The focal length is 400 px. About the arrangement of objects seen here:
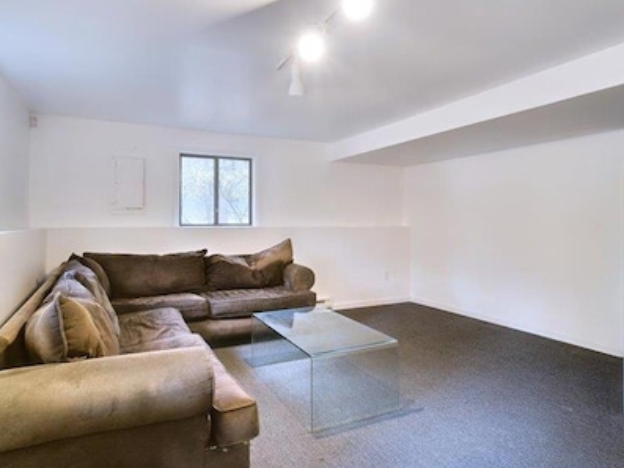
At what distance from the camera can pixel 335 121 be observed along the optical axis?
167 inches

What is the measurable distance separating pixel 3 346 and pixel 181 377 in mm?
670

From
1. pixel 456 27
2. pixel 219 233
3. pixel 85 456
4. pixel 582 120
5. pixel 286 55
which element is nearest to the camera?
pixel 85 456

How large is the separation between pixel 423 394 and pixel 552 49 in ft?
7.72

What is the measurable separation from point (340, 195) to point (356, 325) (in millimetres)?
2736

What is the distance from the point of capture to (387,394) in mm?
2770

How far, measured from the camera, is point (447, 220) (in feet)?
17.4

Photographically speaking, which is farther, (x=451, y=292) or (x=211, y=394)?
(x=451, y=292)

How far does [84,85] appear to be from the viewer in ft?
10.3

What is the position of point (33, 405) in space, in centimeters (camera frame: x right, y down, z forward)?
(-92, 57, 134)

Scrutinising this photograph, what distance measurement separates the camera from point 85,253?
3.91m

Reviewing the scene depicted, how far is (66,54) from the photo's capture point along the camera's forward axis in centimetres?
254

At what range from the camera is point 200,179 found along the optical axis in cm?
481

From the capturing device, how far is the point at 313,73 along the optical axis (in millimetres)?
2846

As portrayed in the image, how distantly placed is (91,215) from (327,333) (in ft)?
9.61

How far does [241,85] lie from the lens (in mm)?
3109

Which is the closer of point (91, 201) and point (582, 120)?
point (582, 120)

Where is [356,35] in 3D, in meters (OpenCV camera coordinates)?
(0.25, -1.13, 2.25)

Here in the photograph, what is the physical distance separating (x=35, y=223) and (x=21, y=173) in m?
0.63

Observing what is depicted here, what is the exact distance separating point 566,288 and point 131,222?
4558mm

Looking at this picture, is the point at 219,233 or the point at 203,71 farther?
the point at 219,233

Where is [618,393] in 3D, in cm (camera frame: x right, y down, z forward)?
(211, 109, 278)

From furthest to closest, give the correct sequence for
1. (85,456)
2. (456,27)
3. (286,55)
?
(286,55), (456,27), (85,456)
